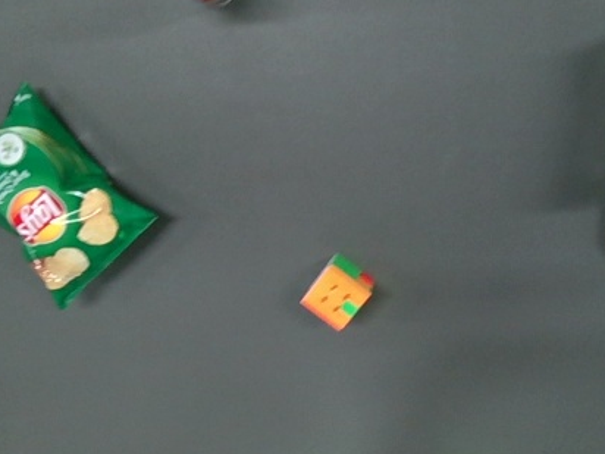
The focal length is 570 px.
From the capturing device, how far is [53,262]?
0.613 m

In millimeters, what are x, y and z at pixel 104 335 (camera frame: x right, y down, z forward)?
(-237, 132, 704)

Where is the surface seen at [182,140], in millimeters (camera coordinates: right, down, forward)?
(-128, -93, 647)

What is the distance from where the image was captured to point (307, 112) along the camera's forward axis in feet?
2.031

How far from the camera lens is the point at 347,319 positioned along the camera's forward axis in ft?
1.933

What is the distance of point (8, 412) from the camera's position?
73.4cm

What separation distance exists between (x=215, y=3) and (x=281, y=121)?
0.129 meters

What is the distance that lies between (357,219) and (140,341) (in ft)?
0.990

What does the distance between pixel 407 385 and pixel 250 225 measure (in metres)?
0.264

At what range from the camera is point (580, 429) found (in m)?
0.642

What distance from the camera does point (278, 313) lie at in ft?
2.188

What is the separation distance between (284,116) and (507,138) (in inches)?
9.39

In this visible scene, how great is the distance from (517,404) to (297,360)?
271 millimetres

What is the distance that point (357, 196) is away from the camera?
2.060ft

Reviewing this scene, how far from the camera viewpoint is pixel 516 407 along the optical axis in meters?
0.649

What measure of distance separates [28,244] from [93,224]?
6.9cm

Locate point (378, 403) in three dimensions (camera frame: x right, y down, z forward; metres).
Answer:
(0.092, 0.214, 0.670)

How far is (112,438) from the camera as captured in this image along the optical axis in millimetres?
717
